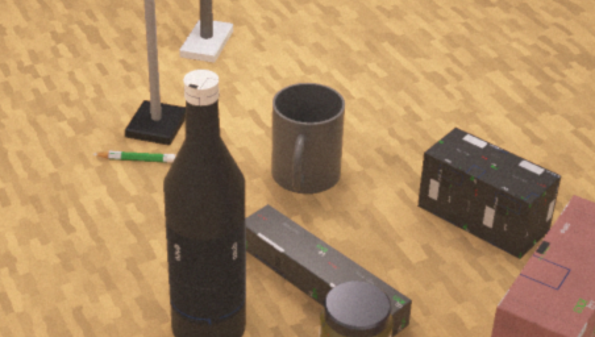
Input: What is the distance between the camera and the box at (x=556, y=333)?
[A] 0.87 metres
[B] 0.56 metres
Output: [A] 0.87 metres
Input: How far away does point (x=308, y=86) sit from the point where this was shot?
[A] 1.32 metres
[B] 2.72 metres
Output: [A] 1.32 metres
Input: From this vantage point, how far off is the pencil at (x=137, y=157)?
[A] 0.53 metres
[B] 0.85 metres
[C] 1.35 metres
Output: [C] 1.35 metres
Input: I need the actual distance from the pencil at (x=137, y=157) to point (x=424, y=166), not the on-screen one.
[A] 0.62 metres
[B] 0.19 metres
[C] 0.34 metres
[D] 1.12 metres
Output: [C] 0.34 metres
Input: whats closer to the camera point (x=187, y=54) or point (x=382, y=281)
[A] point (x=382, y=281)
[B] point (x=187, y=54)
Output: [A] point (x=382, y=281)
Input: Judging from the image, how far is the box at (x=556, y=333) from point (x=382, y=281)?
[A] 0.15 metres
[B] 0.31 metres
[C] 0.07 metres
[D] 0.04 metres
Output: [B] 0.31 metres
